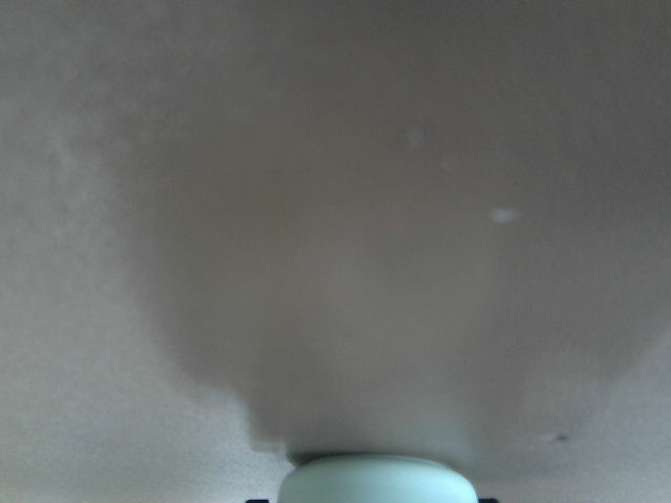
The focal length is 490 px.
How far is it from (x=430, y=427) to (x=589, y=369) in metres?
0.042

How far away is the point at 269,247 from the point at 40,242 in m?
0.026

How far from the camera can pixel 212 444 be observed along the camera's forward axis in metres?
0.124

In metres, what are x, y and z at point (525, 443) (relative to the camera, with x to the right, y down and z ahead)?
(0.044, 0.044, 0.114)

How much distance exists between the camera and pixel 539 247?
5.1 cm

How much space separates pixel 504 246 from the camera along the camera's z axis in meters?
0.051

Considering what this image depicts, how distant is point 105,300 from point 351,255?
0.035 metres

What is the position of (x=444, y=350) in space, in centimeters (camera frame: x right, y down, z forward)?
(1.6, 1.4, 7.3)

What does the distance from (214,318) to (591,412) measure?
73 millimetres

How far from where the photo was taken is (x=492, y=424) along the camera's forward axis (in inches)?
4.07

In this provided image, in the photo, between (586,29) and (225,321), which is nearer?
(586,29)

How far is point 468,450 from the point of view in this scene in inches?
4.75

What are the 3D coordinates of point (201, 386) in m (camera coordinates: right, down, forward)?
(-0.025, 0.024, 0.090)

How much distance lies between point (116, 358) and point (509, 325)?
62mm

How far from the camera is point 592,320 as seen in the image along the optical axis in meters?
0.063

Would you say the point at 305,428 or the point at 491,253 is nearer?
the point at 491,253

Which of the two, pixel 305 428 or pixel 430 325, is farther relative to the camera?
pixel 305 428

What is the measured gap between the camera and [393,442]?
118mm

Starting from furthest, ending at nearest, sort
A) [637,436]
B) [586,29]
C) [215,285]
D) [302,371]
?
1. [637,436]
2. [302,371]
3. [215,285]
4. [586,29]

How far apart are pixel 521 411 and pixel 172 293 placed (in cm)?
7.0

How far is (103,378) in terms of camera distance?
8.8 cm

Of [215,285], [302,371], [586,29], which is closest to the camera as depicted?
[586,29]

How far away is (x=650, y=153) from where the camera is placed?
40 millimetres
